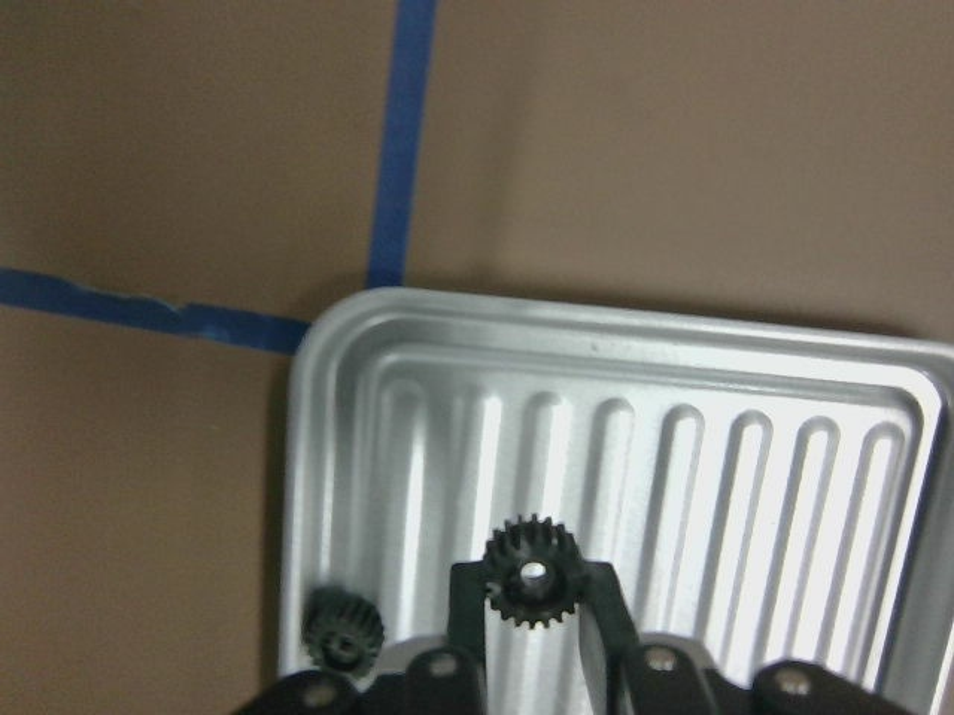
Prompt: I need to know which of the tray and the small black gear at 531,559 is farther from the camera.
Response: the tray

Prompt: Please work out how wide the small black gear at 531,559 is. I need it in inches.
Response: roughly 0.8 inches

